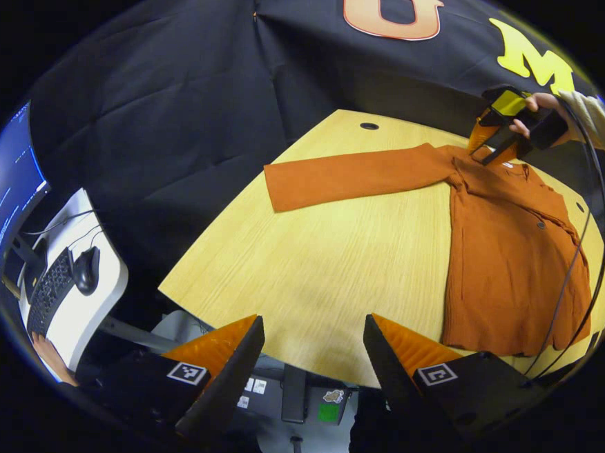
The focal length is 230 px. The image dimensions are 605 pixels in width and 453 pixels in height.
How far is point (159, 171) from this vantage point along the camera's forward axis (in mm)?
573

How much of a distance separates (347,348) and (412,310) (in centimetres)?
8.8

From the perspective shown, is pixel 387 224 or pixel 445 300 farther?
pixel 387 224

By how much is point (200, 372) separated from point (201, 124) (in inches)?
27.85

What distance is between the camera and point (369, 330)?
0.420ft

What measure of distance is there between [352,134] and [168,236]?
30.22 inches

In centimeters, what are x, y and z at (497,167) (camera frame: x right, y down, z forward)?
(50.4, -17.9, 38.9)

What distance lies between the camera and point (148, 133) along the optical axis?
1.493ft

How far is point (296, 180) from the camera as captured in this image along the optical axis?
0.37 m

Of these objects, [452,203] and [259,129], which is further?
[259,129]

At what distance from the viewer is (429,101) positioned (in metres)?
0.47

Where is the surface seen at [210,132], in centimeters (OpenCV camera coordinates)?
(-29.7, -33.6, 60.0)

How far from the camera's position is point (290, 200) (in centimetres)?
33.6

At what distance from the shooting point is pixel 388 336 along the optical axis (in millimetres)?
106

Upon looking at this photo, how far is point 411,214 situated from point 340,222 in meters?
0.12

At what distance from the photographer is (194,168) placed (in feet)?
2.14
